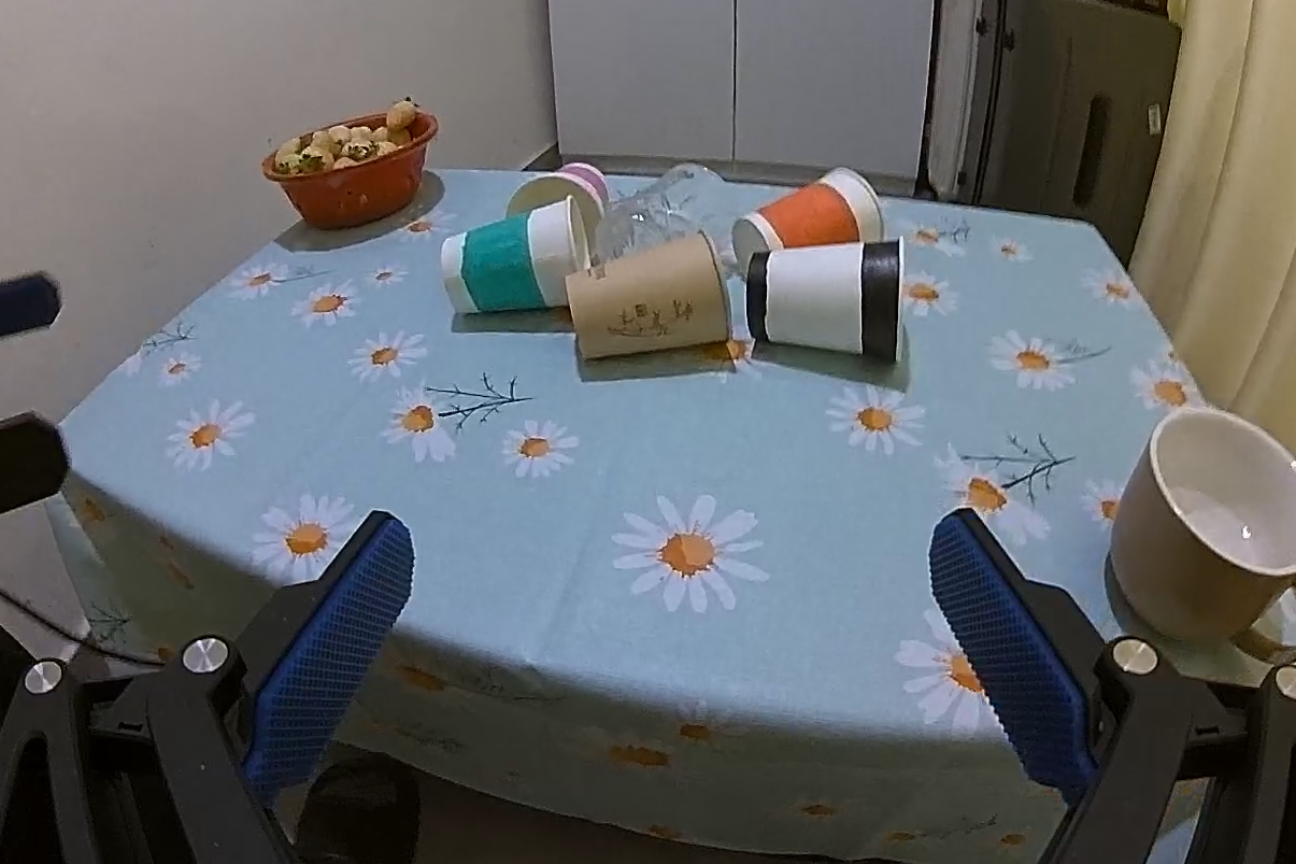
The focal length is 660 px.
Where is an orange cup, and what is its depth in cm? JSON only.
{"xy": [808, 211], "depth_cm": 43.7}
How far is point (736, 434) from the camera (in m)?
0.342
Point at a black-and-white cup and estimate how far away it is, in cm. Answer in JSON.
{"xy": [825, 296], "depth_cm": 36.4}
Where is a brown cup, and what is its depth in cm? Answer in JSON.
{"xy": [648, 310], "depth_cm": 36.7}
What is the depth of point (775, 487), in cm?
30.9
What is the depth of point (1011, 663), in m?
0.077
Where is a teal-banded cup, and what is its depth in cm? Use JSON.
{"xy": [514, 267], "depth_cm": 40.8}
